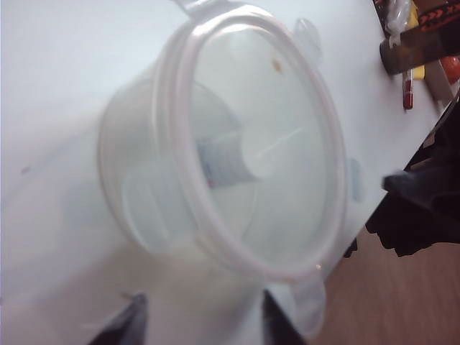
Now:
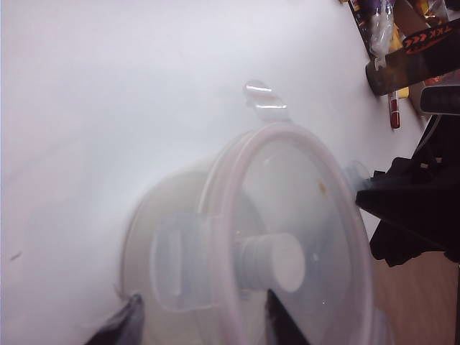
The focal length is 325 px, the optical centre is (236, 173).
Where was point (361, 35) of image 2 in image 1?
[377, 12]
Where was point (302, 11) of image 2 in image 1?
out of view
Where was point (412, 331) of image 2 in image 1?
[419, 324]
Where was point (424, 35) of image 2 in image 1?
[440, 11]
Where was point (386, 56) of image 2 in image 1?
[401, 34]
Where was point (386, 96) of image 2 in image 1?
[400, 76]
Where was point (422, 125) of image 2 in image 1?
[439, 109]
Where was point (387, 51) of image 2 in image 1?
[403, 29]
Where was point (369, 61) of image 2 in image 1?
[383, 39]
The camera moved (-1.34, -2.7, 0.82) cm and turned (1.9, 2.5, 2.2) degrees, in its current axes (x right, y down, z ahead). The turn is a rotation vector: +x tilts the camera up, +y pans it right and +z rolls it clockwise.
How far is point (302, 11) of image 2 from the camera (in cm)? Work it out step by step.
Match in image 1: out of view, so can't triangulate
Depth by eye: about 46.4 cm
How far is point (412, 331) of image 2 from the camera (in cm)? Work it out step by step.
Match in image 1: (419, 324)
Lens distortion: small
With the camera's turn undone = (419, 324) rotated by (-1.9, -2.5, -2.2) degrees = (409, 327)
Shift in y = 327 - 331 = -4 px, too small to triangulate
Depth by eye: about 249.6 cm
